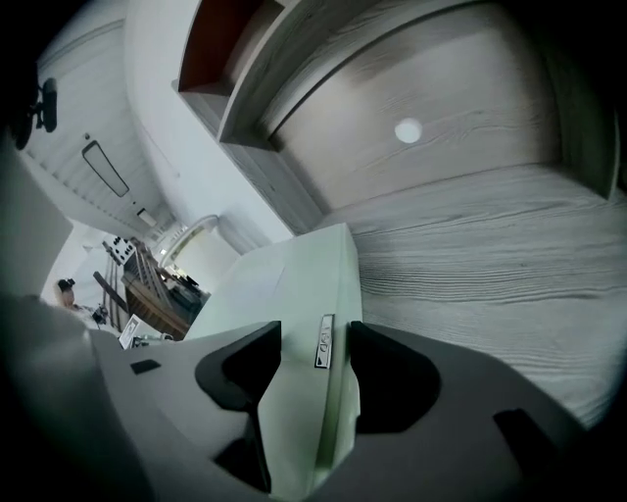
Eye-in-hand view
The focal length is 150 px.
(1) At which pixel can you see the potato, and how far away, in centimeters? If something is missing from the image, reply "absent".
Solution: absent
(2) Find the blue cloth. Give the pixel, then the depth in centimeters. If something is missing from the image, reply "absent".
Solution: absent
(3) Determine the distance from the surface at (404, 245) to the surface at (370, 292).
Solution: 8.1 centimetres
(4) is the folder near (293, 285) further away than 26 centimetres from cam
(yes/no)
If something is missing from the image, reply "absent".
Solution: no
